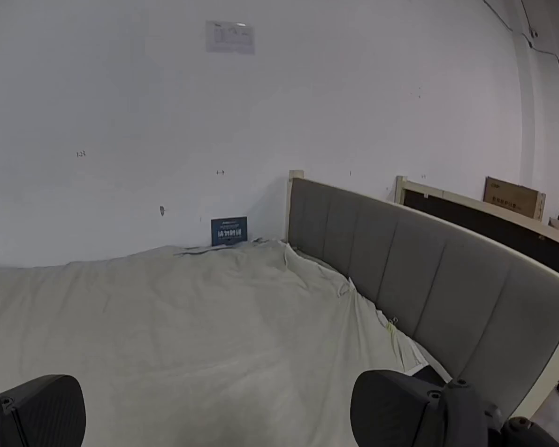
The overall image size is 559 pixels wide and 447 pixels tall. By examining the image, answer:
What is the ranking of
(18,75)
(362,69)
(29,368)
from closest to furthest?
1. (29,368)
2. (18,75)
3. (362,69)

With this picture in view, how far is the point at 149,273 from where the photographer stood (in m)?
0.863

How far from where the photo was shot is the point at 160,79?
0.952m

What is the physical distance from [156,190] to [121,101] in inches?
16.71

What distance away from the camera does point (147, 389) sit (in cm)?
40.7

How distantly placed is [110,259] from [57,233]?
0.953ft

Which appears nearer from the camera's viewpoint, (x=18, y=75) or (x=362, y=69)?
(x=18, y=75)

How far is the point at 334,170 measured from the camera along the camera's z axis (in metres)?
1.443

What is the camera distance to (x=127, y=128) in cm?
94.6

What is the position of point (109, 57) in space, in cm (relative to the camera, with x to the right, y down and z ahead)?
(-65.9, -72.7, 82.3)

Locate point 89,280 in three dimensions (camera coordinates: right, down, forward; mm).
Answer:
(-668, 197, 766)

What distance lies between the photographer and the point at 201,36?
971 mm

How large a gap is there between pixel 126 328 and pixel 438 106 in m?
2.310

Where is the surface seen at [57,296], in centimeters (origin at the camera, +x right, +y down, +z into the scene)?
(-70.8, 23.0, 63.1)

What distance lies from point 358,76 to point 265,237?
1.057 m

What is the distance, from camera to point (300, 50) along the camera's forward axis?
3.889 ft

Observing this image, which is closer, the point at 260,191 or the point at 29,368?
the point at 29,368

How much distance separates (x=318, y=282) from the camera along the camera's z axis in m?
0.857

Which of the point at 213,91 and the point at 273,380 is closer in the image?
the point at 273,380

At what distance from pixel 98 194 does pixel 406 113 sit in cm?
183.9

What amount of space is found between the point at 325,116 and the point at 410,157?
751 millimetres

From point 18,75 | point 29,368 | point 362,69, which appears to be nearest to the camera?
point 29,368

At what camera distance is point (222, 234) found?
4.112 feet
